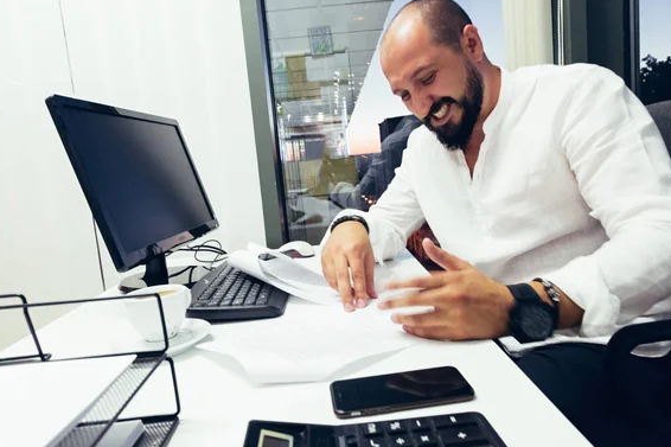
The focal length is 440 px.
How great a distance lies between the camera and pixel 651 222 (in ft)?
2.59

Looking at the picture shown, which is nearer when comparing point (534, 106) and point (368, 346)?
point (368, 346)

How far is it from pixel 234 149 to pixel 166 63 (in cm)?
42

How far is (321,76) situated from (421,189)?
0.91 metres

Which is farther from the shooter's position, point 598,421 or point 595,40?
point 595,40

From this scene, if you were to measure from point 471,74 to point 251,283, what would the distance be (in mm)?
788

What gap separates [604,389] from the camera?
0.71m

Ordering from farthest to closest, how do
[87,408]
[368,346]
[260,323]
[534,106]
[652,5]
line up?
[652,5], [534,106], [260,323], [368,346], [87,408]

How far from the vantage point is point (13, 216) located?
1.76 metres

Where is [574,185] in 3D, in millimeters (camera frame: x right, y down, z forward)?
(558, -89, 1028)

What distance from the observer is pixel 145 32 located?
1719 millimetres

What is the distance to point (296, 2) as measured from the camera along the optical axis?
6.32 ft

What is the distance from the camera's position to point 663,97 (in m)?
1.61

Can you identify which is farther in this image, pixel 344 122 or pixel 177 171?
pixel 344 122

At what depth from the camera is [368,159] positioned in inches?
79.0

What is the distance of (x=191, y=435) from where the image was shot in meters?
0.47

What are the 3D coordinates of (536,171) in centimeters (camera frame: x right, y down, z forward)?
(48, -12, 105)

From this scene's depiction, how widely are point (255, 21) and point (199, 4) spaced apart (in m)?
0.22

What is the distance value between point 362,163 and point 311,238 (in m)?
0.42

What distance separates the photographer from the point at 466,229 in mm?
1204

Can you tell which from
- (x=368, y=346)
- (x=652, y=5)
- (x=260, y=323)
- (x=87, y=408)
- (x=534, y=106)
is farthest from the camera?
(x=652, y=5)

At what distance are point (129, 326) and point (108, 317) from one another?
0.12m

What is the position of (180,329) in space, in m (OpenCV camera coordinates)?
(-0.25, 0.17, 0.73)
